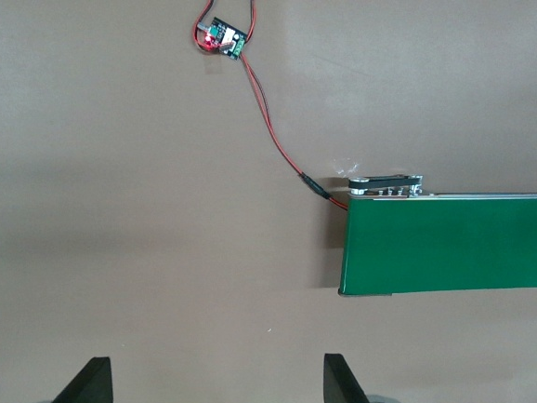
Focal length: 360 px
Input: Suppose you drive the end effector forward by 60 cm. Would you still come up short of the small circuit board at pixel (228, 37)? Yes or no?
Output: no
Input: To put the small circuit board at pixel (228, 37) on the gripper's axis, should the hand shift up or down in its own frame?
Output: up
